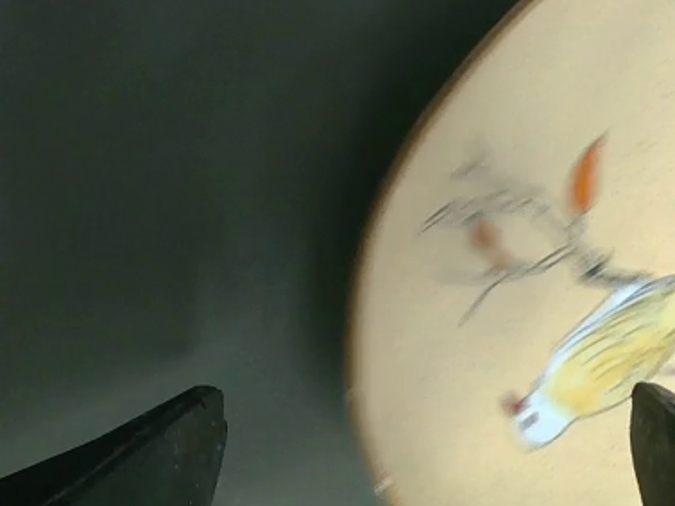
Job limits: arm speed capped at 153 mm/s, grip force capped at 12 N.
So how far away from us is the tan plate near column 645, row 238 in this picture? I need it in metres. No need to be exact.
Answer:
0.20 metres
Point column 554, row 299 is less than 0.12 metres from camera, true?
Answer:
no
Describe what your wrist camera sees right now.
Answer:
A round, pale object with a brown rim fills the right side of the view, decorated with a bird and a branch with orange leaf-like shapes. The surface to its left is dark and plain. Two dark gripper fingers show at the lower left and lower right edges, and parts of the picture are blurry.
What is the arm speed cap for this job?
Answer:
153 mm/s
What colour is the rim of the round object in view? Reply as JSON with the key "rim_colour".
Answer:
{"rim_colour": "brown"}
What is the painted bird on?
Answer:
The painted bird is on a round, cream-coloured object that looks like a plate.
